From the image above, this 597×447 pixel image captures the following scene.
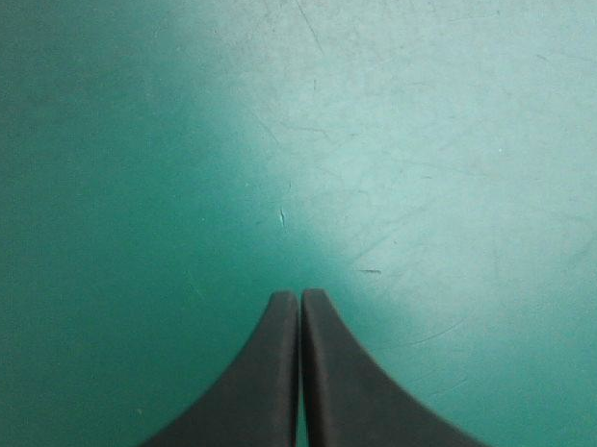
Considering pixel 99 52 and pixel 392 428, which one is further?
pixel 99 52

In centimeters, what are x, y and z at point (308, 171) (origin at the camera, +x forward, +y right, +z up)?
(23.1, 0.5, 2.5)

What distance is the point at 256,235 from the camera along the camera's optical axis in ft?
0.757

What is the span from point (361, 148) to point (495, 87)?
0.071 m

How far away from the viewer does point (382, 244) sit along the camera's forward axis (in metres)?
0.228

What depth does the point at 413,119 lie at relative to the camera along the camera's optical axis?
23.1 centimetres

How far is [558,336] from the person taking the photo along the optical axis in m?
0.224

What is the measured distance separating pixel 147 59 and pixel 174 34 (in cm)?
1.9

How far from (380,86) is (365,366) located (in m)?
0.178

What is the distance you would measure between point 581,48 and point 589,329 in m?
0.133

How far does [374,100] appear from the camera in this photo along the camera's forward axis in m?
0.232

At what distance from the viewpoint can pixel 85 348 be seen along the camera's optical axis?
23.1 centimetres

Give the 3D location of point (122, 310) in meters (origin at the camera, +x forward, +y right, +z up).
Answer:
(0.231, -0.084, -0.041)

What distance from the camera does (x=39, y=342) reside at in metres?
0.232

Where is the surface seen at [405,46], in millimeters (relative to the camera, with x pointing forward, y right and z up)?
(233, 53, 88)

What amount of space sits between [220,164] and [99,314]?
0.303 ft

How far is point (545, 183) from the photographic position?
0.745 ft

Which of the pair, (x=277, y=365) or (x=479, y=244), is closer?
(x=277, y=365)

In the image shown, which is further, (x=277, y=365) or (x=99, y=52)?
(x=99, y=52)

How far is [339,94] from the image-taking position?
23.3cm

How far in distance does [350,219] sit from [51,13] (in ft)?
0.604
